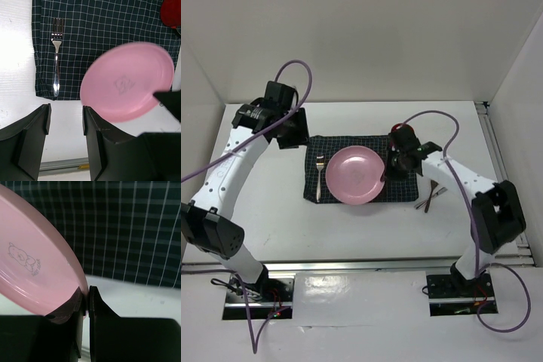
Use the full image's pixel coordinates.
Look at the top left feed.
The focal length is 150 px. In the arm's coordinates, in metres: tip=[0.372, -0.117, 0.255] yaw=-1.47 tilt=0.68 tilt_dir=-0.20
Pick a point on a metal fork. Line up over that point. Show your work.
Metal fork: pixel (56, 56)
Where the gripper would land: (47, 77)
Offset right in the picture ~ 0.022 m
Offset up in the picture ~ 0.050 m
Picture right, in the arm's axes = (cos(yaw), sin(yaw)) = (cos(-1.47), sin(-1.47)) = (0.101, -0.995)
Picture up, in the arm's axes = (-sin(yaw), cos(yaw)) = (0.995, 0.101)
Move = offset right * picture right + offset up * picture up = 0.022 * (0.101, -0.995) + 0.050 * (0.995, 0.101) = (0.052, -0.017) m
New position = tip + move = (0.372, -0.117) + (0.052, -0.017) = (0.424, -0.134) m
Distance to move = sqrt(0.052**2 + (-0.017)**2) = 0.055 m
Already lined up (within 0.02 m)? 0.055 >= 0.02, so no
